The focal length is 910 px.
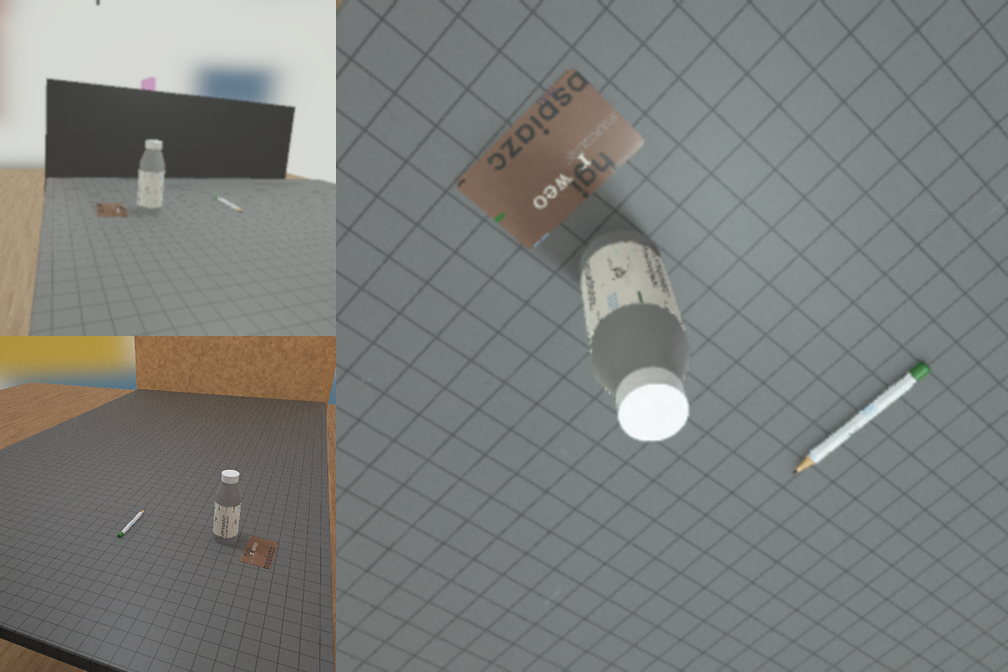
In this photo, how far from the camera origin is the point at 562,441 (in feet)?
1.832

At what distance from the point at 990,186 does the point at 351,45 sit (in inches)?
13.51

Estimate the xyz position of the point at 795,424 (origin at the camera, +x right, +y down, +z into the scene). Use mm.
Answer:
(79, 57, 579)

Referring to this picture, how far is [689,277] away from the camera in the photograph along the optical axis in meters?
0.512

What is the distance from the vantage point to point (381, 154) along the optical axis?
449mm

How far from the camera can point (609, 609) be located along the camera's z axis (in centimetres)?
64.2

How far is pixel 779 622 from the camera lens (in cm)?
67.6

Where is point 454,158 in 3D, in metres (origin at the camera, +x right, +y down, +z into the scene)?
(-0.110, -0.090, 0.455)

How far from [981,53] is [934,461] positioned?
273 mm

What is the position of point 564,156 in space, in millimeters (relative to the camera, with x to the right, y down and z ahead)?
(-55, -92, 463)

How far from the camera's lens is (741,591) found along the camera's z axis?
0.652 m

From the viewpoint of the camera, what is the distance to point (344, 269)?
478 mm

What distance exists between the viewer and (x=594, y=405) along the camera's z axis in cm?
54.8

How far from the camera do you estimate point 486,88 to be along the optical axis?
0.440 metres
